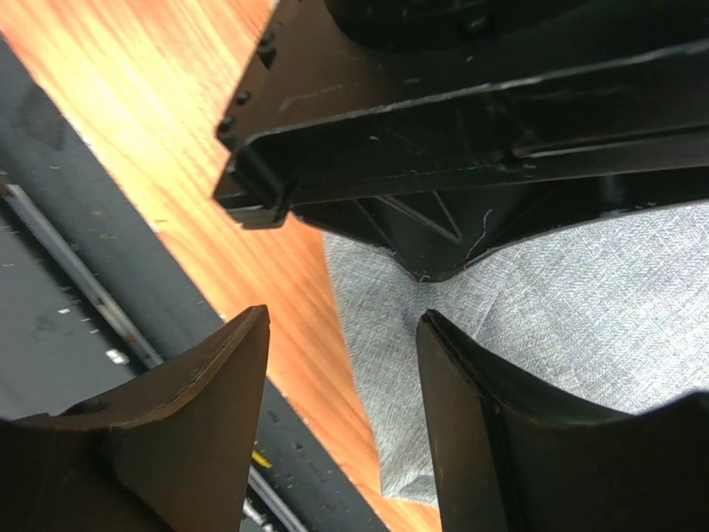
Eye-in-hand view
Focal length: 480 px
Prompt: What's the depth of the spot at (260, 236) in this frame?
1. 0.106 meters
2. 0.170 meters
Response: 2.

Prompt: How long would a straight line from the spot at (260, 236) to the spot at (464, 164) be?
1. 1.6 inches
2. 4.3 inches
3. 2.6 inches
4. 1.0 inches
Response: 2.

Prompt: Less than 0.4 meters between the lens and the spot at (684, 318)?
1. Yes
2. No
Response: 1.

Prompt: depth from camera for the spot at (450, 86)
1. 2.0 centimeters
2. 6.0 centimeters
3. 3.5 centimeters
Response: 2.

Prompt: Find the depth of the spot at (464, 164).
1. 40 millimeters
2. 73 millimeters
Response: 2.

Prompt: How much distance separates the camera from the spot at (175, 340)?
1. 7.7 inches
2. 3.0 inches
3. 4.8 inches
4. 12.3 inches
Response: 1.

